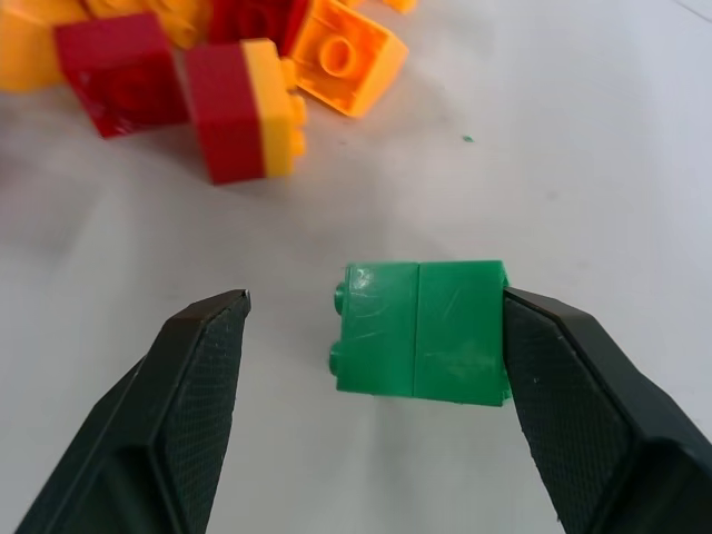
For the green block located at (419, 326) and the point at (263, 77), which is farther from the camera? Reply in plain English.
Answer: The point at (263, 77) is the more distant one.
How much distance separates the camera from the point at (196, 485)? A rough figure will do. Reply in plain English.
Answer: 3 in.
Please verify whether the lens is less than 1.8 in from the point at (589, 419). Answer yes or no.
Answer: No
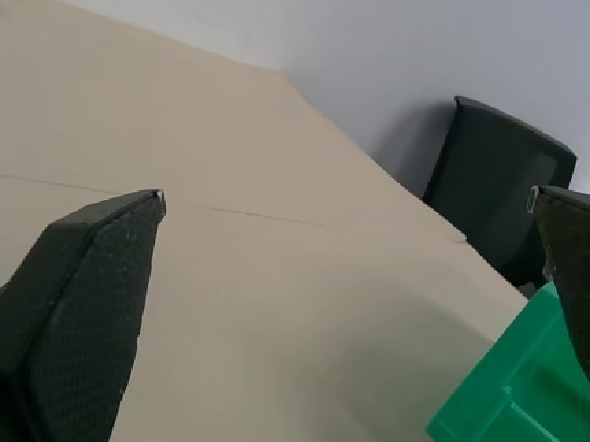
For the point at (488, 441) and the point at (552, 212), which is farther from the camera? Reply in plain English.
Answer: The point at (488, 441) is the more distant one.
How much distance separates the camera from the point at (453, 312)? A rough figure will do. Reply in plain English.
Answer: 15 in.
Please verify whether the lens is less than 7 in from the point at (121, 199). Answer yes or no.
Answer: Yes
